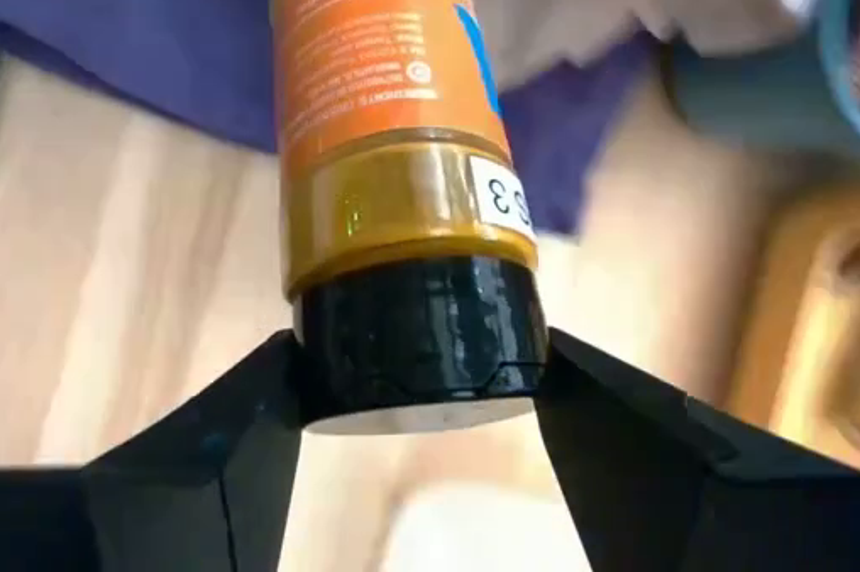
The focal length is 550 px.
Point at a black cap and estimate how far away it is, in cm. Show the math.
Pixel: (420, 329)
Endpoints: (307, 355), (545, 333)
Span in pixels = √((545 - 307)² + (355 - 333)²) = 239 px
Physical span ≈ 3.8 cm
Depth = focal length · physical span / span in pixels = 550 · 3.8 / 239 = 8.7 cm
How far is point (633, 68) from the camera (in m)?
0.21
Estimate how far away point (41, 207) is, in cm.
20.2
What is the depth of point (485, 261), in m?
0.09
